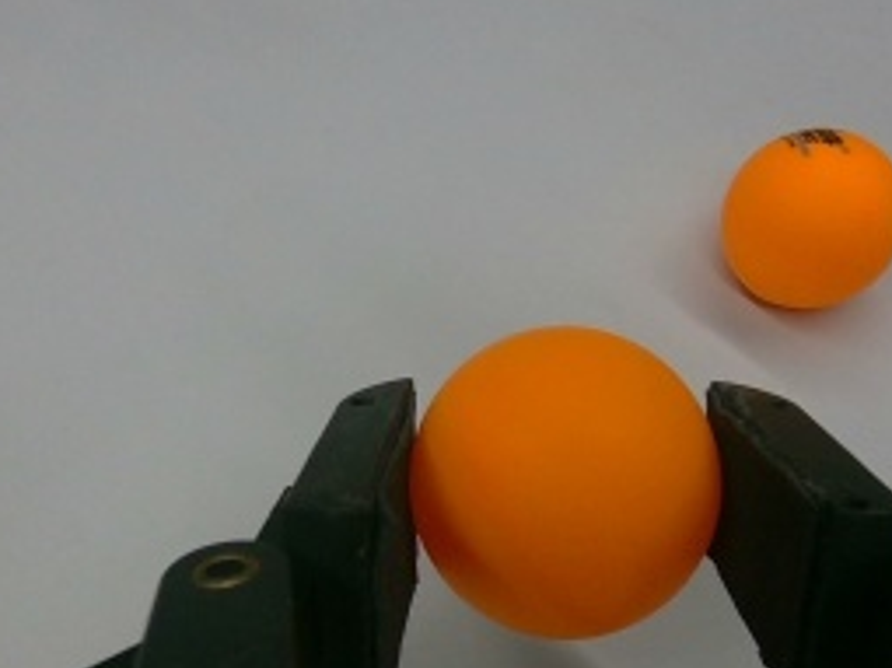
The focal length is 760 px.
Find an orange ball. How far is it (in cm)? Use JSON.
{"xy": [564, 480], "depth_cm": 7.2}
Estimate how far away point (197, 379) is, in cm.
16.8
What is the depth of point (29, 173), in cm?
19.4
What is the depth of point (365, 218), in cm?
19.3
